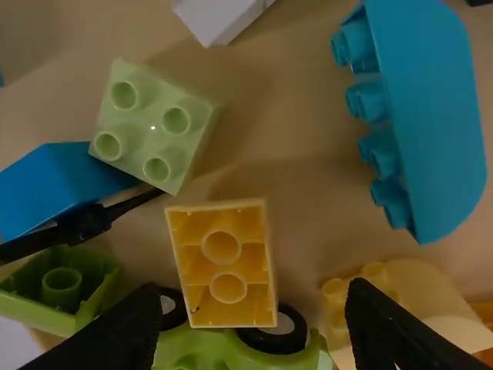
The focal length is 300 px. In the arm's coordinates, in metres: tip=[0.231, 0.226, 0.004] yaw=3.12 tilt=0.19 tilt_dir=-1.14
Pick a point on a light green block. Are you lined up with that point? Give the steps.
Light green block: pixel (154, 127)
Where the gripper would land: (256, 280)
Offset right in the image ≈ -0.030 m
Offset up in the image ≈ 0.051 m
Image right, in the arm's axes = (cos(yaw), sin(yaw)) = (cos(3.12), sin(3.12)) = (-1.000, 0.022)
Image up, in the arm's axes = (-sin(yaw), cos(yaw)) = (-0.022, -1.000)
Move = offset right × image right + offset up × image up = -0.030 × (-1.000, 0.022) + 0.051 × (-0.022, -1.000) = (0.029, -0.052) m
Target = tip + move = (0.231, 0.226) + (0.029, -0.052) = (0.260, 0.174) m
Length of the move = √(0.029² + (-0.052)²) = 0.060 m
Lined up (within 0.02 m)? 0.060 ≥ 0.02, so no
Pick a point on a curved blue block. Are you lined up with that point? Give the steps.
Curved blue block: pixel (435, 116)
Where the gripper would land: (256, 280)
Offset right in the image ≈ 0.044 m
Offset up in the image ≈ 0.055 m
Image right, in the arm's axes = (cos(yaw), sin(yaw)) = (cos(3.12), sin(3.12)) = (-1.000, 0.022)
Image up, in the arm's axes = (-sin(yaw), cos(yaw)) = (-0.022, -1.000)
Move = offset right × image right + offset up × image up = 0.044 × (-1.000, 0.022) + 0.055 × (-0.022, -1.000) = (-0.045, -0.054) m
Target = tip + move = (0.231, 0.226) + (-0.045, -0.054) = (0.186, 0.172) m
Length of the move = √((-0.045)² + (-0.054)²) = 0.070 m
Lined up (within 0.02 m)? 0.070 ≥ 0.02, so no
